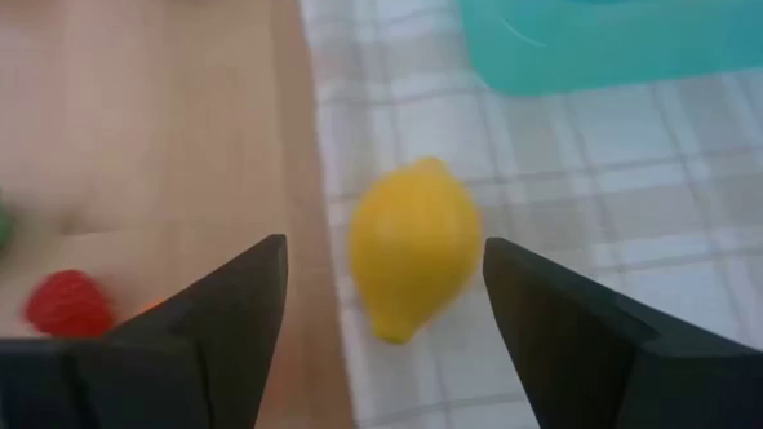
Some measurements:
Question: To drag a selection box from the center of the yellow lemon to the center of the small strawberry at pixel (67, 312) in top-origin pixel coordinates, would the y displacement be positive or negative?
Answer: positive

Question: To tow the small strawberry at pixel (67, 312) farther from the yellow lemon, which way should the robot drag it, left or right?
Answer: left

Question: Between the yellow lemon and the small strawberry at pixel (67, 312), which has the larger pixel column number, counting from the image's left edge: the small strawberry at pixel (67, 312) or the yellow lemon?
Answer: the yellow lemon

